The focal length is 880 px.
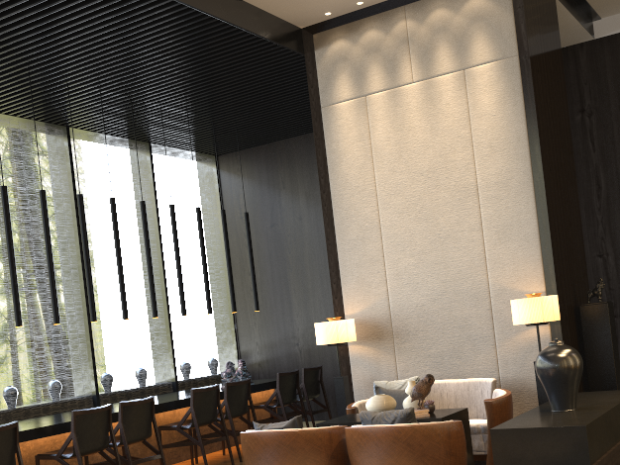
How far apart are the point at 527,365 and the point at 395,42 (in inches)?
125

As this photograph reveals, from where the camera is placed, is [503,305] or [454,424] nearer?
[454,424]

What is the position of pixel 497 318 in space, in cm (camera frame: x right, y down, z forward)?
(164, 75, 772)

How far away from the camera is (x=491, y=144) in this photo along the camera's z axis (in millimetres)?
7832

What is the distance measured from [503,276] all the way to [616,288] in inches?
120

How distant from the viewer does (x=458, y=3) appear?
805 cm

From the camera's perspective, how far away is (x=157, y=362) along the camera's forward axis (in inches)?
448

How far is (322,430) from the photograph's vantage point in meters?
5.90

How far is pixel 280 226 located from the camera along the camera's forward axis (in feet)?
40.5

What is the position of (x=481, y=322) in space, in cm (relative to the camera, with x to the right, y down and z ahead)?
(152, 79, 779)

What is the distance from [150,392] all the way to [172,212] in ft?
8.18

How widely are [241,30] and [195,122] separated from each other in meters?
3.03

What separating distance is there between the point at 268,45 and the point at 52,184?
128 inches

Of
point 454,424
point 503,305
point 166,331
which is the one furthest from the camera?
point 166,331

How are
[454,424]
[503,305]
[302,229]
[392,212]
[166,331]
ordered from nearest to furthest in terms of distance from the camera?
1. [454,424]
2. [503,305]
3. [392,212]
4. [166,331]
5. [302,229]

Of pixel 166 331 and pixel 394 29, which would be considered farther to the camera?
pixel 166 331

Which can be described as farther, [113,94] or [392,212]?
[113,94]

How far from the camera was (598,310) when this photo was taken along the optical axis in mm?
7799

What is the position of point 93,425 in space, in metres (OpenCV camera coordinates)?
(-1.80, 1.60, 7.09)

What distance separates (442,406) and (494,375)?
546mm

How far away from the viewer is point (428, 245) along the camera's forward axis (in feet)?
26.4

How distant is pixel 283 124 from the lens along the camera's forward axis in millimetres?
11537

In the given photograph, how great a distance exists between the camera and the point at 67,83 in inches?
344
